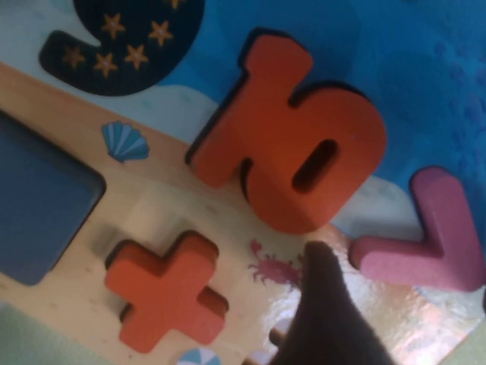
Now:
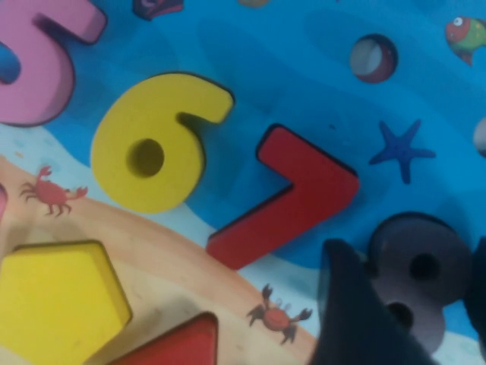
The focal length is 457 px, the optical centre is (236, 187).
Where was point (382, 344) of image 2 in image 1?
on the gripper
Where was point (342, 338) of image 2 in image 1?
on the gripper
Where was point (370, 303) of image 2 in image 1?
on the gripper
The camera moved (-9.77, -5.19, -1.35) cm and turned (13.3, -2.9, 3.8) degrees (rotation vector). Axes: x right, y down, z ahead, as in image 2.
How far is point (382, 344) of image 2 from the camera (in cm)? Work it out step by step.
Match in image 1: it moves with the camera, so can't triangulate
Estimated depth ≈ 6.9 cm
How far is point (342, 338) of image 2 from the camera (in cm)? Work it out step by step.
Match in image 1: it moves with the camera, so can't triangulate
Estimated depth ≈ 7.1 cm
